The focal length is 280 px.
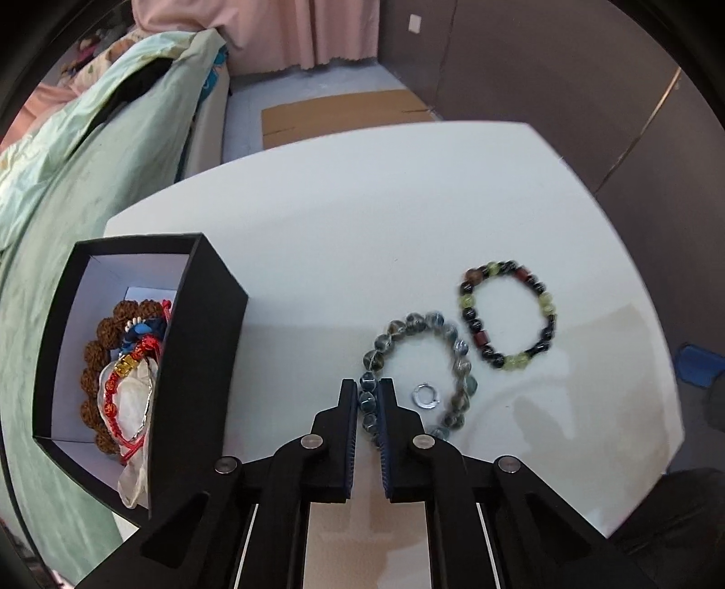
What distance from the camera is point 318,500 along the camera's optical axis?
0.217 ft

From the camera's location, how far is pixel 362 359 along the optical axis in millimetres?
134

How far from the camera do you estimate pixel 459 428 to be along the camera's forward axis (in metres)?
0.122

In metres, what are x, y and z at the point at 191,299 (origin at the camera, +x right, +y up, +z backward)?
(-0.063, 0.006, -0.087)

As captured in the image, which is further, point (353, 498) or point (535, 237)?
point (535, 237)

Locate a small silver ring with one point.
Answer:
(426, 398)

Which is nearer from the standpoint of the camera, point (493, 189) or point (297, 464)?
point (297, 464)

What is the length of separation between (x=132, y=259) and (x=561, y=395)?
0.798ft

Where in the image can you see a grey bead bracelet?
[421, 354]

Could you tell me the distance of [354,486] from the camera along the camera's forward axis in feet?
0.368

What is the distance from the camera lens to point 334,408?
0.096m

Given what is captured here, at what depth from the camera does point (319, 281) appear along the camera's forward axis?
0.147 metres

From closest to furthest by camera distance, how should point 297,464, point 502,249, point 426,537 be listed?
point 297,464 < point 426,537 < point 502,249

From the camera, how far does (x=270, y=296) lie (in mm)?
144

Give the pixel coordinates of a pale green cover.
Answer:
(86,172)

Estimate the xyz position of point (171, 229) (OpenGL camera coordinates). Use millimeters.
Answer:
(-139, 62, -159)

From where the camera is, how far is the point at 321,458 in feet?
0.244

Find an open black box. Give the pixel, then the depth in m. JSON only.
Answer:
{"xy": [195, 344], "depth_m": 0.092}

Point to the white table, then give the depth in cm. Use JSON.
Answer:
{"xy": [362, 217], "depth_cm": 16.2}

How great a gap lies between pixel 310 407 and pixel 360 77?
5.030 ft

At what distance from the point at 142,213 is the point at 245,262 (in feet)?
0.418

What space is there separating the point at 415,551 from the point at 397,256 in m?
0.159
